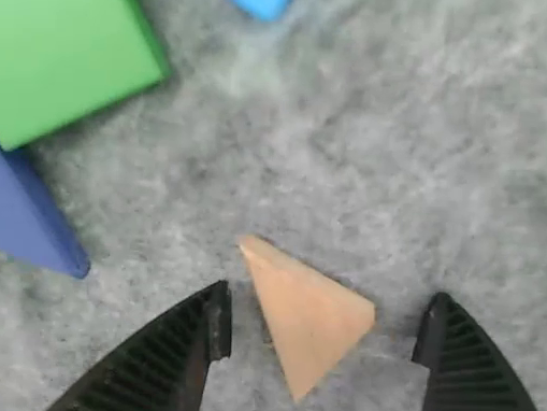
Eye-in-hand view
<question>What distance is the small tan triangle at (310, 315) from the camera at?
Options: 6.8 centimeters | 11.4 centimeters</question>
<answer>11.4 centimeters</answer>
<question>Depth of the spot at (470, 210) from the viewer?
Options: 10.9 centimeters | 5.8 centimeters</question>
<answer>10.9 centimeters</answer>
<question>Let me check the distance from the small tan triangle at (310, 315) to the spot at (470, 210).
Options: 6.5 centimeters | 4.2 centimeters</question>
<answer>4.2 centimeters</answer>
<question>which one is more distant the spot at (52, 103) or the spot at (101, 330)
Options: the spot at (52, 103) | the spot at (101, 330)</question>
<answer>the spot at (101, 330)</answer>
